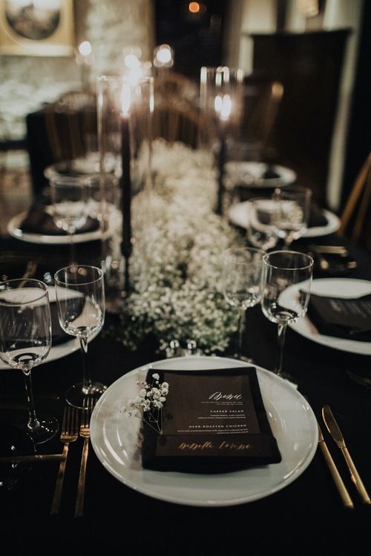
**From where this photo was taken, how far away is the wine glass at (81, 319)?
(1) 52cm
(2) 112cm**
2

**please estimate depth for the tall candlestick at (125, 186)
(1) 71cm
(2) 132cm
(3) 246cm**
2

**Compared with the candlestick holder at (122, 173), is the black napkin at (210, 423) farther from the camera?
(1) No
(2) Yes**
1

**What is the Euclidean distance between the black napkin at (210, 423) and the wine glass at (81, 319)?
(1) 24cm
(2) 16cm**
1

